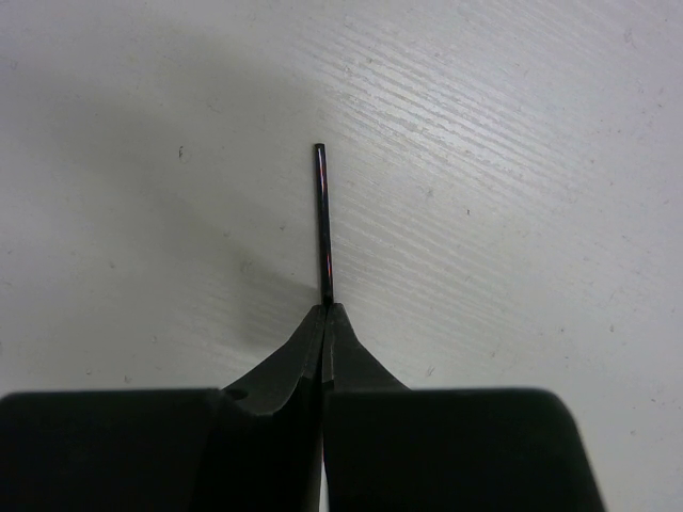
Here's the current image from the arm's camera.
### Find the distance between the dark chopstick located at (322, 219) and the camera. Give it in inches. Digits only.
6

### How far back from the lens is the surface at (106, 267) (inches)? Digits only.
5

### Depth to the surface at (50, 20), please. Give it in inches. Digits only.
5

### Give an estimate of the distance between the surface at (250, 192) and the dark chopstick located at (322, 219). Give it in inches. Digits only.
1

